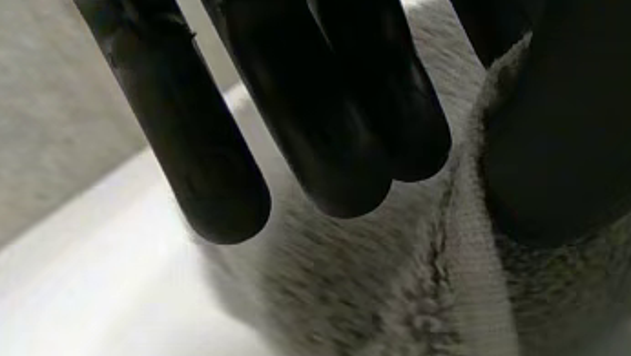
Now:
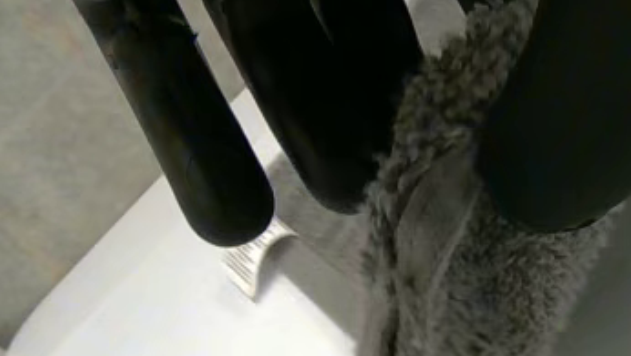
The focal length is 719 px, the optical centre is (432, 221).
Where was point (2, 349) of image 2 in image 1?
out of view
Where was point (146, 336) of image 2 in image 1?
out of view
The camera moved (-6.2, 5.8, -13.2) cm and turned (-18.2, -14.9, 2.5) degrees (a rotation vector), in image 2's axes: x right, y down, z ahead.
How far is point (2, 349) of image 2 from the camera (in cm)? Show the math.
Same point in image 1: out of view, so can't triangulate
Depth by eye ≈ 65.8 cm
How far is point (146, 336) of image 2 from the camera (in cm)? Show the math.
Same point in image 1: out of view, so can't triangulate
Depth by eye ≈ 43.7 cm
